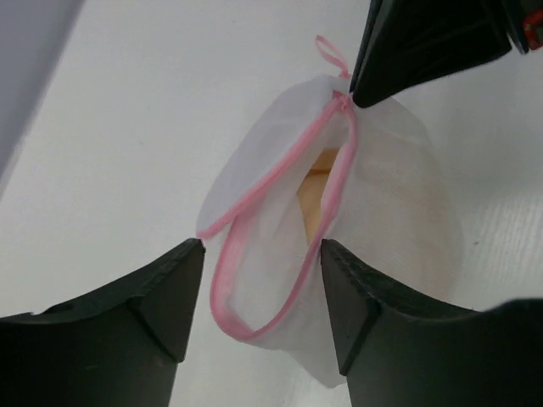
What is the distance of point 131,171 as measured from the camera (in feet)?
1.280

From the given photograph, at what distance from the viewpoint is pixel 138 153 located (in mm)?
392

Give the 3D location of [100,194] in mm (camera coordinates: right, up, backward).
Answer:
(-208, 16, -396)

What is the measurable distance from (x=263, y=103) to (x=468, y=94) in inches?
7.69

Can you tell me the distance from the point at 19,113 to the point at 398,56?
1.637ft

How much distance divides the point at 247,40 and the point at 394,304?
0.380 m

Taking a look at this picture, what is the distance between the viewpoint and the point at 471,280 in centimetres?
26.0

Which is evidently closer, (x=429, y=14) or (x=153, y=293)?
(x=153, y=293)

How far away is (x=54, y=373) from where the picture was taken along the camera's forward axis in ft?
0.181

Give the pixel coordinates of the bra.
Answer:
[316,199]

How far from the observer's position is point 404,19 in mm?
155

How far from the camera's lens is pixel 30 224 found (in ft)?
1.381

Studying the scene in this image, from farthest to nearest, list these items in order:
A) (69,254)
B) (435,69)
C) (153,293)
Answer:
(69,254), (435,69), (153,293)

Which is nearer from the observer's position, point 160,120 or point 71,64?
point 160,120

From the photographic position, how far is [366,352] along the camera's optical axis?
3.11 inches

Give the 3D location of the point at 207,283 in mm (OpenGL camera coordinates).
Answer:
(-66, -74, -328)

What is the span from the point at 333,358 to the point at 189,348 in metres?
0.138

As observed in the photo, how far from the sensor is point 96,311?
0.232 ft
